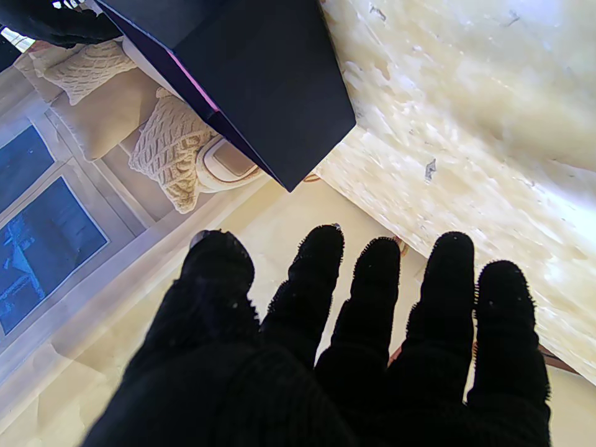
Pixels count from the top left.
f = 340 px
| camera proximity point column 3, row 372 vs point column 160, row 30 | point column 160, row 30 |
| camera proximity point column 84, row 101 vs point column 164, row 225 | point column 164, row 225 |
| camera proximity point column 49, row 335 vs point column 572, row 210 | point column 572, row 210 |
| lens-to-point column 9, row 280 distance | 0.631 meters |
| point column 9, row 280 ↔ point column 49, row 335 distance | 0.160 meters |
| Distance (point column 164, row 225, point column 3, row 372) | 0.332 meters |
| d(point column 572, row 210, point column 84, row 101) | 0.991 meters |
